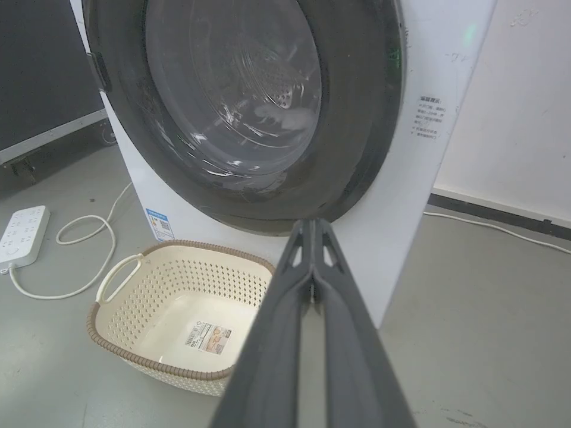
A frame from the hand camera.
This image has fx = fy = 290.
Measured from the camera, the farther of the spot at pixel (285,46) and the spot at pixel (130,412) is the spot at pixel (130,412).
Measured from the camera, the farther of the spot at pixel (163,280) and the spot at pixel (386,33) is the spot at pixel (163,280).
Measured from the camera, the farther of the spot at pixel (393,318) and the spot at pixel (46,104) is the spot at pixel (46,104).
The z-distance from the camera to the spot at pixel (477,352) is twenty-three inches.
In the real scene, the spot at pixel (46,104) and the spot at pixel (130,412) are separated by forty-one inches, point to point.
